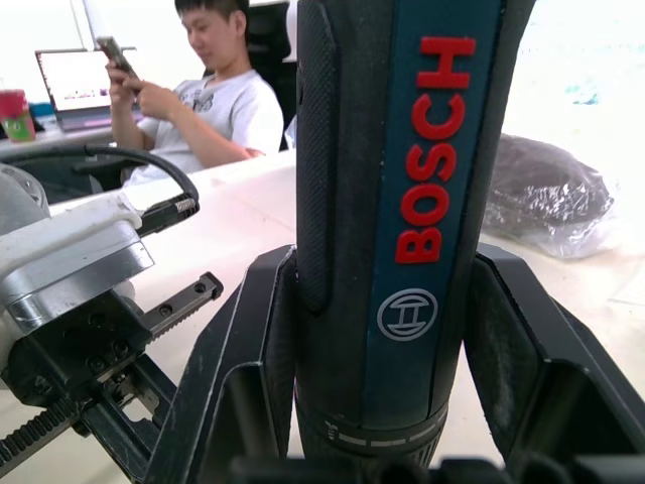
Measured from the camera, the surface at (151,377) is six inches away.
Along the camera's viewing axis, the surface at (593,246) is sixteen inches out.
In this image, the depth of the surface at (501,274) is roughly three inches.
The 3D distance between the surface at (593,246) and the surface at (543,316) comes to sixteen inches.
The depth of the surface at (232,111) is thirty-nine inches.
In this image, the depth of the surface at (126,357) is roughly six inches.
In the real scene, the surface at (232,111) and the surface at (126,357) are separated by thirty-seven inches, point to point.
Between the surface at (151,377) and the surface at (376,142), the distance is five inches.
